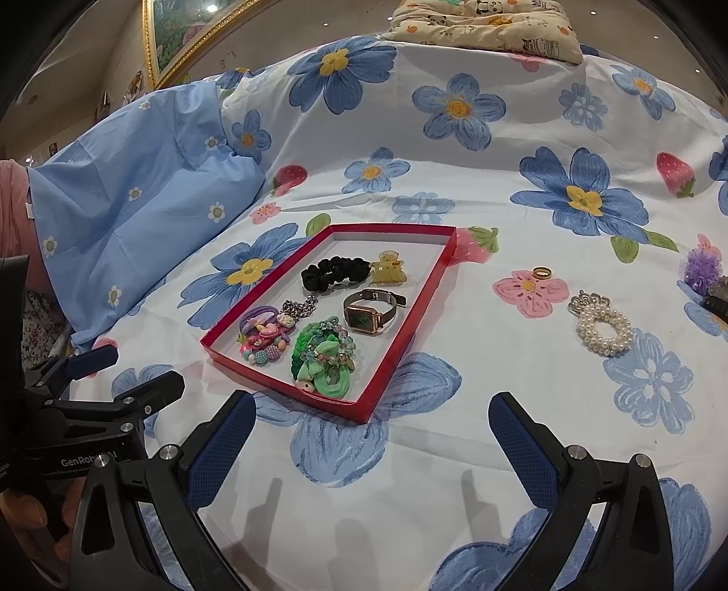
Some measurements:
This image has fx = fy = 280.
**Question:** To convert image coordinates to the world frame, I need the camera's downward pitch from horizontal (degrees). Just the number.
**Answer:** 31

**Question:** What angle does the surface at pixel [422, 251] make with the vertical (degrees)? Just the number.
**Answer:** 83

